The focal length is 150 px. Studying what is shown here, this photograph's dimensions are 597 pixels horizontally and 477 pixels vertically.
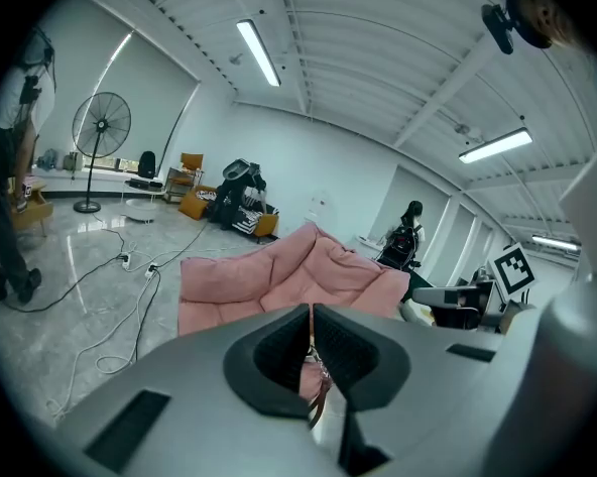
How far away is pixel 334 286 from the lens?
67.1 cm

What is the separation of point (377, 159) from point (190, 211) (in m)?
3.613

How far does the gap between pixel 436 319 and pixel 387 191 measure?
3036mm

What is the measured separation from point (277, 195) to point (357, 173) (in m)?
1.600

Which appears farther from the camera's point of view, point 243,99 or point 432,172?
point 243,99

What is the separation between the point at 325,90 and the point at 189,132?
2.778m

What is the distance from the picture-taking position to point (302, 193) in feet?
9.277

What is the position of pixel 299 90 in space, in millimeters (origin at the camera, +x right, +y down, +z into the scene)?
(-29, -2431, 1871)

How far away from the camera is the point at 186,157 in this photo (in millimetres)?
2554

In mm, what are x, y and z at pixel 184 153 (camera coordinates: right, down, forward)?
(-2398, -1717, 2492)

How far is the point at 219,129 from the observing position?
2.887 meters

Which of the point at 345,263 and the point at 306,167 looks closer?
the point at 345,263

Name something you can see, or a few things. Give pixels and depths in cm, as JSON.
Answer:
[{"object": "seat", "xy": [278, 272], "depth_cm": 76.5}]

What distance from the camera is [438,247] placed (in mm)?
2597

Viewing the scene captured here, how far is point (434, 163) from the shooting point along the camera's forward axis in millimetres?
2214

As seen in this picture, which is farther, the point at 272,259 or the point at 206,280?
the point at 272,259

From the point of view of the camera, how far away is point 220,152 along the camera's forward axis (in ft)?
9.713

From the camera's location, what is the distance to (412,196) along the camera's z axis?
254.5cm
